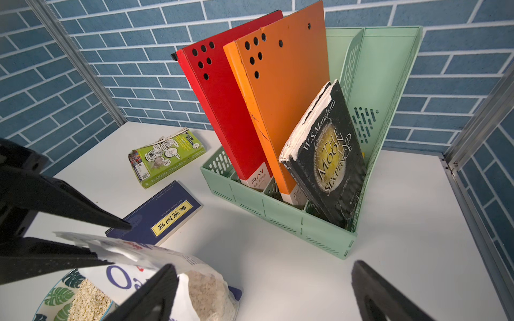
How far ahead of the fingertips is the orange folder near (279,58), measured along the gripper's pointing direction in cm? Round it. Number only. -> 22
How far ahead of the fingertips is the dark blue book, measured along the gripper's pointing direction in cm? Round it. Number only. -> 29
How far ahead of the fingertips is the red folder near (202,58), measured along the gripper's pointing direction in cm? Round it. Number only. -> 23
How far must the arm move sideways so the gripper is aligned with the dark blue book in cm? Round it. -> left by 23
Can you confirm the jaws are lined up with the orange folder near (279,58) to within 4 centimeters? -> No.
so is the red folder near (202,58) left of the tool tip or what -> Yes.
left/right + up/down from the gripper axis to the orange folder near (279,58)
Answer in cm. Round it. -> right by 2; up by 10
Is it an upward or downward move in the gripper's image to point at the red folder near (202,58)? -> up
